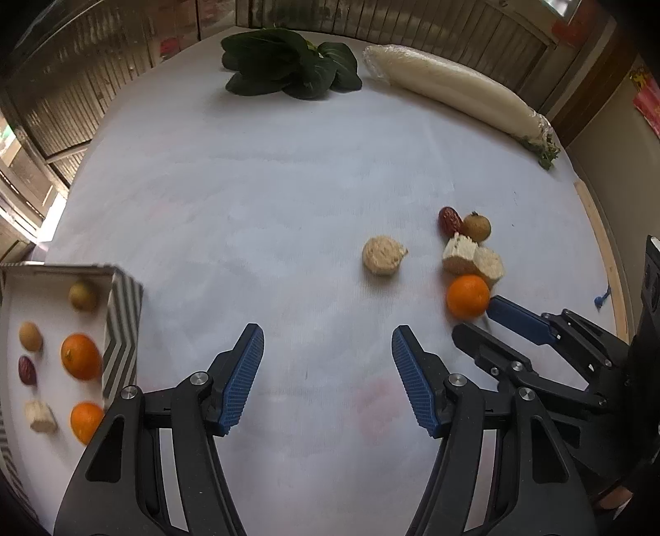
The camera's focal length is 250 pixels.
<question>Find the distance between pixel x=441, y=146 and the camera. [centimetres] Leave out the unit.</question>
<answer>23.0</answer>
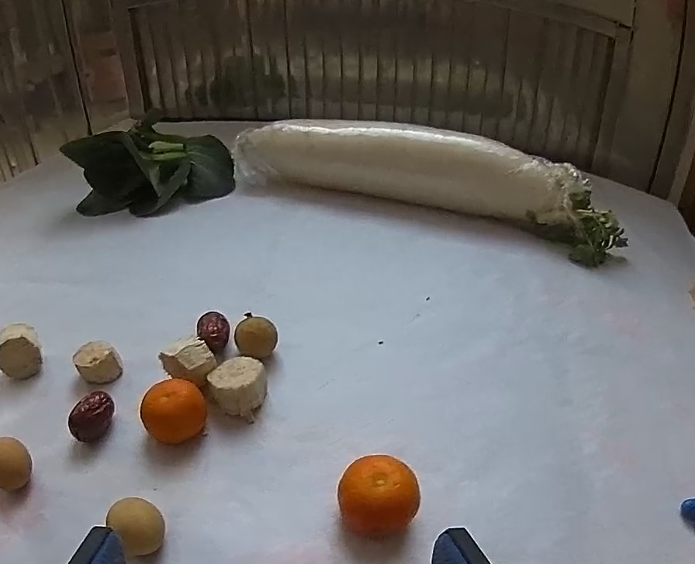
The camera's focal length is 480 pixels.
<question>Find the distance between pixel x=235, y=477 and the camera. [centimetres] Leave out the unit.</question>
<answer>19.7</answer>
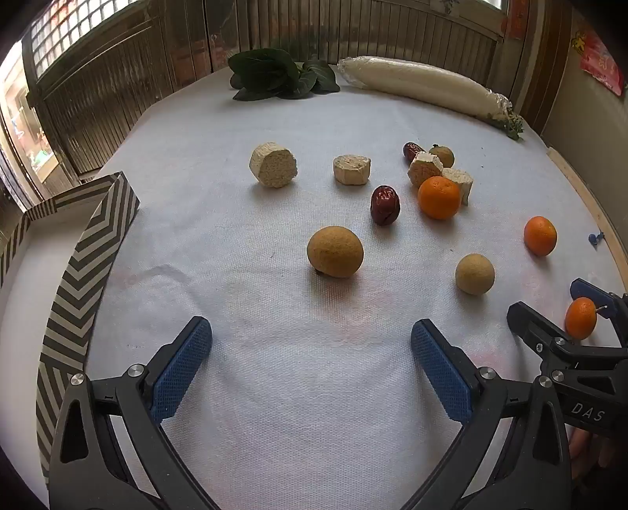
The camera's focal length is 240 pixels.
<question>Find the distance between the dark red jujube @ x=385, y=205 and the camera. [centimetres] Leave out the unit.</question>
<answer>13.8</answer>
